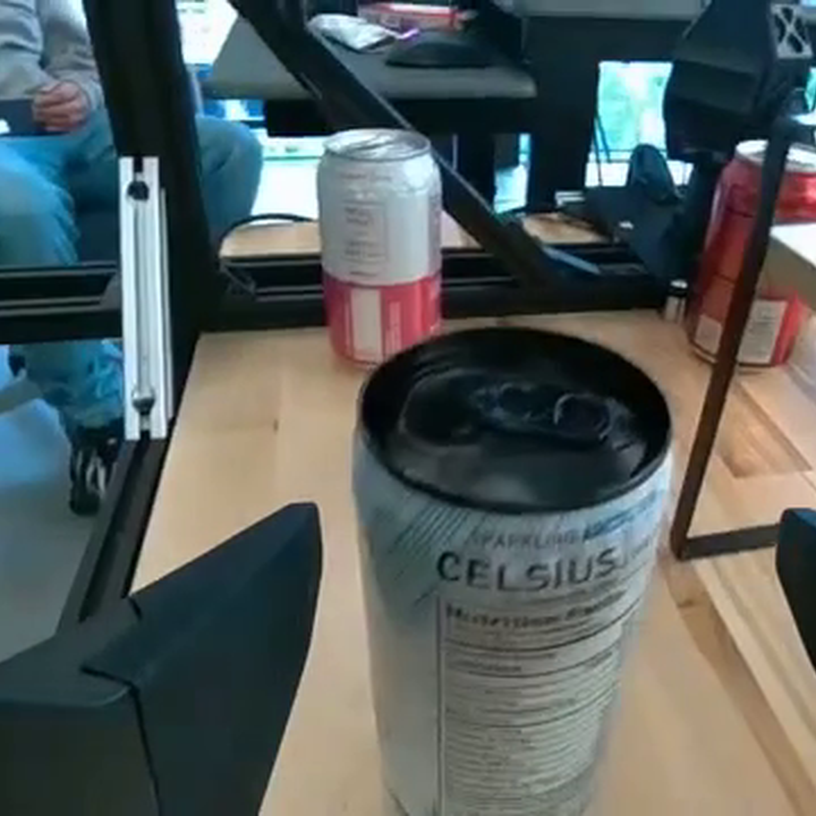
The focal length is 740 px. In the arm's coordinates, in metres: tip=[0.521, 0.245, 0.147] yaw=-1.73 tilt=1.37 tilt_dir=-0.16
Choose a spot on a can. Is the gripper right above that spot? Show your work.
Can: at (515, 565)
Going straight down, the gripper lands at: (558, 680)
Gap right in the image ≈ -0.008 m
Gap up in the image ≈ 0.005 m
Image right, in the arm's axes = (cos(yaw), sin(yaw)) = (cos(-1.73), sin(-1.73)) = (-0.159, -0.987)
Image up, in the arm's axes = (-sin(yaw), cos(yaw)) = (0.987, -0.159)
Move = gap right × image right + gap up × image up = -0.008 × (-0.159, -0.987) + 0.005 × (0.987, -0.159) = (0.006, 0.007) m
Target = tip + move = (0.521, 0.245) + (0.006, 0.007) = (0.527, 0.252) m
Length of the move = √(0.006² + 0.007²) = 0.009 m
Lined up (within 0.02 m)? 0.009 < 0.02, so yes
